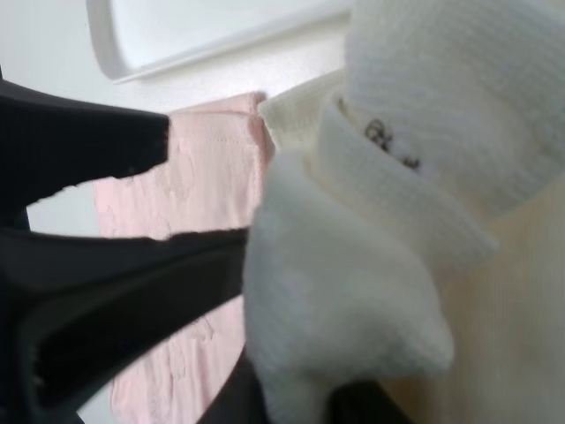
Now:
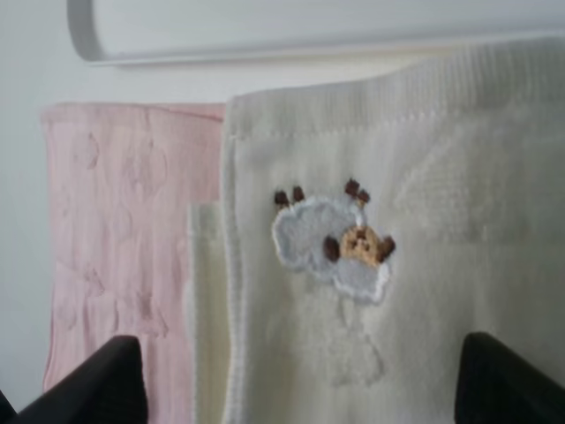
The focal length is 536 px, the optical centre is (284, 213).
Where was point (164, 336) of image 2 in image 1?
[211, 339]
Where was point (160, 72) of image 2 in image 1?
[177, 77]
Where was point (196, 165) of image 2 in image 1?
[219, 161]
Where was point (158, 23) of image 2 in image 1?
[169, 29]
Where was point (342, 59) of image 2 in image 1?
[338, 23]
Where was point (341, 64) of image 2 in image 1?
[337, 29]
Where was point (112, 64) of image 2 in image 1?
[136, 79]
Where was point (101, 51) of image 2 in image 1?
[124, 67]
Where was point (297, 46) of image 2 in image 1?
[294, 20]
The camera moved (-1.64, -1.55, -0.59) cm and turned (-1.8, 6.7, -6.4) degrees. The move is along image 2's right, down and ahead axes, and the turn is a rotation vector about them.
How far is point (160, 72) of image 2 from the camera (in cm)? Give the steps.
Same point in image 1: (177, 77)
Lens distortion: small
Corrected for the turn = (177, 77) rotated by (1.8, -6.7, 6.4) degrees = (126, 40)
Disparity in x = 126 - 160 = -34 px
Pixels from centre = 126 - 284 = -158 px
Depth = (focal length · move right - pixels from centre · move ahead) / disparity = (536 · (-1.64) - (-158) · (-0.59)) / (-34) = (-879.04 - 93.22) / (-34) = -972.26 / (-34) = 28.6 cm
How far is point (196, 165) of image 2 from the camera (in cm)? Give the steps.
Same point in image 1: (219, 161)
Lens distortion: small
Corrected for the turn = (219, 161) rotated by (1.8, -6.7, 6.4) degrees = (161, 132)
Disparity in x = 161 - 196 = -35 px
Pixels from centre = 161 - 284 = -123 px
Depth = (focal length · move right - pixels from centre · move ahead) / disparity = (536 · (-1.64) - (-123) · (-0.59)) / (-35) = (-879.04 - 72.57) / (-35) = -951.61 / (-35) = 27.2 cm
